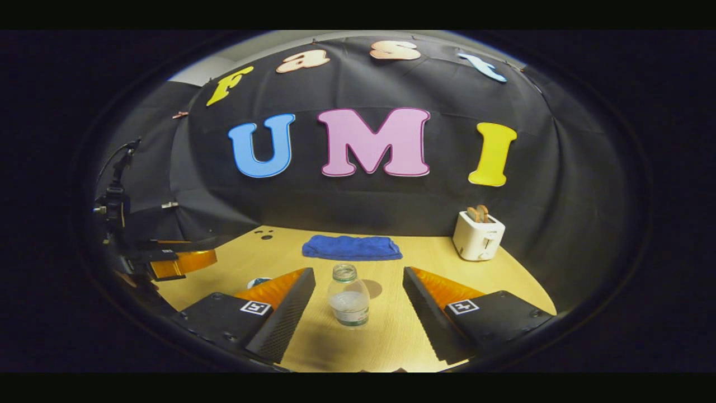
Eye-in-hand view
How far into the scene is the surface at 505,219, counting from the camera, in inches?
~23 inches
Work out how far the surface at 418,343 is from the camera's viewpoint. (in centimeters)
~27 centimeters
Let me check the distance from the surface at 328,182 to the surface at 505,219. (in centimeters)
~77 centimeters
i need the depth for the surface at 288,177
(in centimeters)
~71 centimeters
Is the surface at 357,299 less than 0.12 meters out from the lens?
No
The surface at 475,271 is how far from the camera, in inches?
~19 inches
